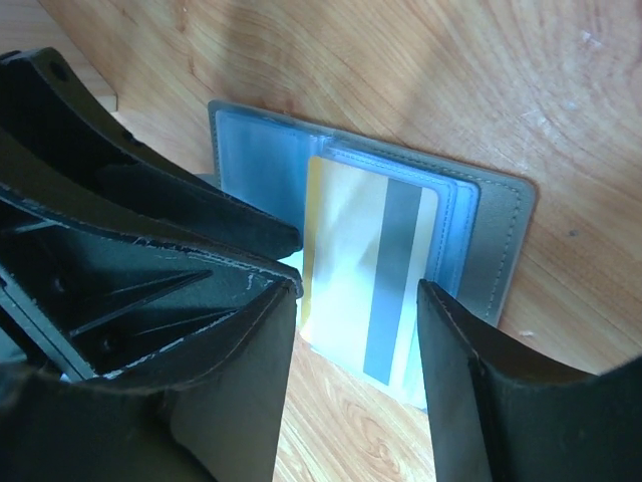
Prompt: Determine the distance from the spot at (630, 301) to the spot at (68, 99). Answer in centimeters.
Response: 19.4

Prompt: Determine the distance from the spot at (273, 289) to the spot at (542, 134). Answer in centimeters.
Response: 9.0

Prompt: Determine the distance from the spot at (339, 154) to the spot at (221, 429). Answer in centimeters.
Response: 11.2

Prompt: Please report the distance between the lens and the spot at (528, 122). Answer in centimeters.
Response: 11.7

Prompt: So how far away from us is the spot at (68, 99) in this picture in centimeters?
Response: 16.1

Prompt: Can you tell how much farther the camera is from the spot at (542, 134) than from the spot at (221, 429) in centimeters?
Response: 4.3

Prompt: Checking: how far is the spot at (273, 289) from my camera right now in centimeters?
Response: 13.1

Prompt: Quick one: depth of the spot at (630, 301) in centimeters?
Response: 11.1

